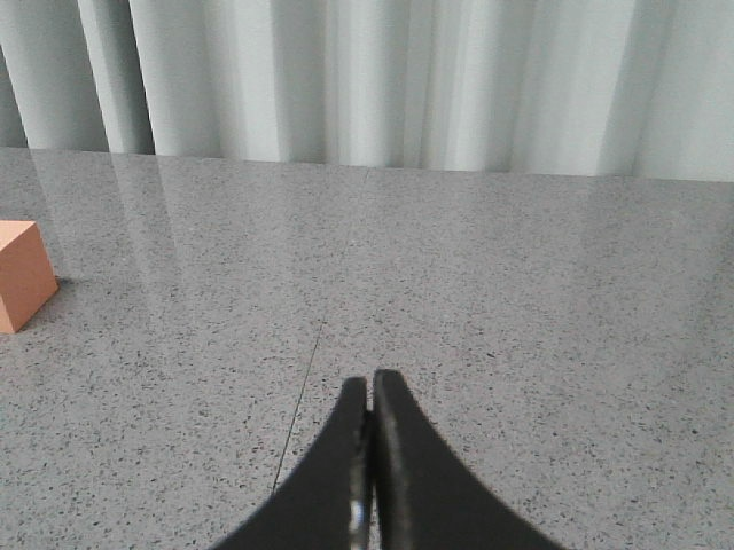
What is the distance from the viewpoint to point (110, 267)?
1.606ft

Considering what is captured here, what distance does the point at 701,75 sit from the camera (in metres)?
0.639

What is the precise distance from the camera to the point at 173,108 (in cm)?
71.1

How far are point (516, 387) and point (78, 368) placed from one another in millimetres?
289

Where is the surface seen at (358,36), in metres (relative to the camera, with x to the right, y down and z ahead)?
(-0.006, -0.253, 0.636)

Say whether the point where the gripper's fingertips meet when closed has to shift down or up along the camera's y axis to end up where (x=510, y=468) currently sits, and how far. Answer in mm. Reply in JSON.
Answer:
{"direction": "down", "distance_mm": 81}

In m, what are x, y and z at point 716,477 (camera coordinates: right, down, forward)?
(0.191, 0.117, 0.308)

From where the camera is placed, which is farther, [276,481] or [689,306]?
[689,306]

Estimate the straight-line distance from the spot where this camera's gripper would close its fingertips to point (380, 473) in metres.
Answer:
0.024

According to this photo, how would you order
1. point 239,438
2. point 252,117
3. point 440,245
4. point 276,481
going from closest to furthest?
point 276,481 < point 239,438 < point 440,245 < point 252,117

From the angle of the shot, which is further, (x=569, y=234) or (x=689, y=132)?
(x=689, y=132)

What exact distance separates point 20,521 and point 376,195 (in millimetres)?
444

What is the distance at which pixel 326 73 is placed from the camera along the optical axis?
692mm

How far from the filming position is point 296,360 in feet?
1.268

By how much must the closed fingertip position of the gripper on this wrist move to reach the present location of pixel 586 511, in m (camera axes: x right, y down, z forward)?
(0.110, 0.095, 0.173)

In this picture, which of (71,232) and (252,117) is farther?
(252,117)

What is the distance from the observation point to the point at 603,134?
665 mm

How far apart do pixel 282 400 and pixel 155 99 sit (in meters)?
0.499

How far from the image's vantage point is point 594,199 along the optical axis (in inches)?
24.65

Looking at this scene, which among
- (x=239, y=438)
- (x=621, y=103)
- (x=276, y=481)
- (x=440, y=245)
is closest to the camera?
(x=276, y=481)

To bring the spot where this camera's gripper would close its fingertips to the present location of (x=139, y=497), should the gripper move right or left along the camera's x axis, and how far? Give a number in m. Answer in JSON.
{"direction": "left", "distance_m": 0.118}

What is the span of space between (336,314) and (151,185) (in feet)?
1.092

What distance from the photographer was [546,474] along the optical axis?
30.9 cm

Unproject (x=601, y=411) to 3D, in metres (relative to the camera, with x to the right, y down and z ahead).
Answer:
(0.146, 0.092, 0.350)

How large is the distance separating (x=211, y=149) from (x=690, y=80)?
58.6 cm

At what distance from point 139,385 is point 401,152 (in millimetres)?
456

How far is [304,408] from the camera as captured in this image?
13.72 inches
